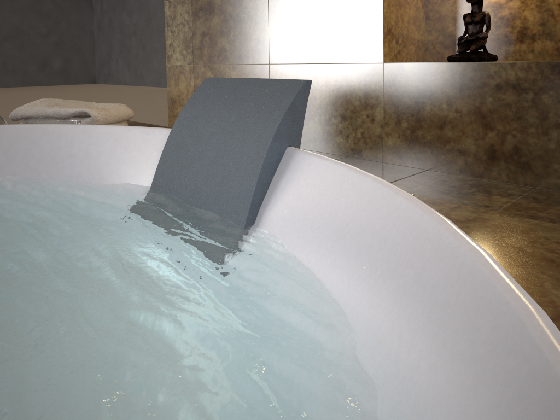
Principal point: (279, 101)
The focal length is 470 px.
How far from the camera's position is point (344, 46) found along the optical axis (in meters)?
1.78

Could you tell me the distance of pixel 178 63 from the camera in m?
2.61

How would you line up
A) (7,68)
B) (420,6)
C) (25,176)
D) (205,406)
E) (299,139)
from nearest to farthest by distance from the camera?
1. (205,406)
2. (299,139)
3. (25,176)
4. (420,6)
5. (7,68)

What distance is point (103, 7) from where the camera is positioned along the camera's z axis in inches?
334

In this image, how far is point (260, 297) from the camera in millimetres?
572

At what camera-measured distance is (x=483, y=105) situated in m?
1.43

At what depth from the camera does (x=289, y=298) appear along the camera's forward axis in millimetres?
566

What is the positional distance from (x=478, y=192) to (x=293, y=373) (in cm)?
103

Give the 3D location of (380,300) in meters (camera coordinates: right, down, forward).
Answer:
(0.10, 0.20, 0.47)

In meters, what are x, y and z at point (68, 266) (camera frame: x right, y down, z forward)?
(-0.29, 0.23, 0.65)

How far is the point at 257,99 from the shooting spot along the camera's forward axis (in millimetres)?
952

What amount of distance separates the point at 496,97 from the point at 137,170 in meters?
1.03

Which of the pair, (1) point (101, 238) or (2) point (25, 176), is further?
(2) point (25, 176)

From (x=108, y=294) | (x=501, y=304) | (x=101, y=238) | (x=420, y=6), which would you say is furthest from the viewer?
(x=420, y=6)

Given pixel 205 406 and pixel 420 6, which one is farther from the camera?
pixel 420 6

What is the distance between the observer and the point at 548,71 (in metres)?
1.29

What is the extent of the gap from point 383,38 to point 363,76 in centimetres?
16

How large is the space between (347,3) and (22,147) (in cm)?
117

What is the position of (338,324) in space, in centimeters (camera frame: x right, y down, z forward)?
(6, 24, 50)

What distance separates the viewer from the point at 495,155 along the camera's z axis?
4.63 ft

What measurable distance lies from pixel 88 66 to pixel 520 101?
8.57m

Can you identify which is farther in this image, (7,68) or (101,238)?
(7,68)

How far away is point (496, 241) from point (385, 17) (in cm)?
113
